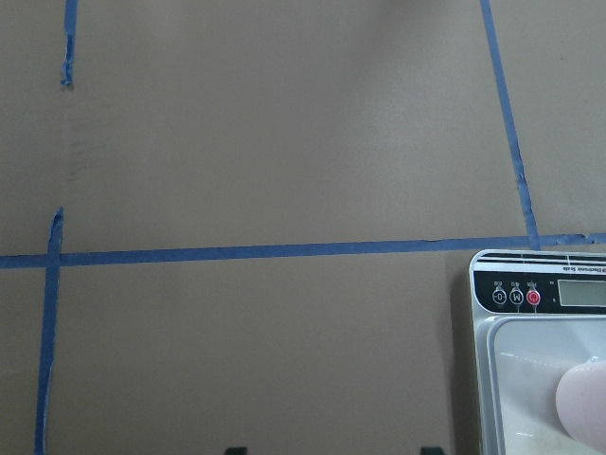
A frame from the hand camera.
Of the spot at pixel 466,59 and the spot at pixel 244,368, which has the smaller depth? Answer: The spot at pixel 244,368
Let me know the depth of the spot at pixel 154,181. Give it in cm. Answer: 36.3 centimeters
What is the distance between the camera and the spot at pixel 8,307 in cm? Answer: 32.6 centimeters
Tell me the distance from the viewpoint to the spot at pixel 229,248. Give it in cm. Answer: 35.7 centimeters
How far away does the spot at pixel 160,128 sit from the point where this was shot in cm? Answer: 37.4 centimeters
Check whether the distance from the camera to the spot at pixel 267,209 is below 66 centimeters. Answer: Yes
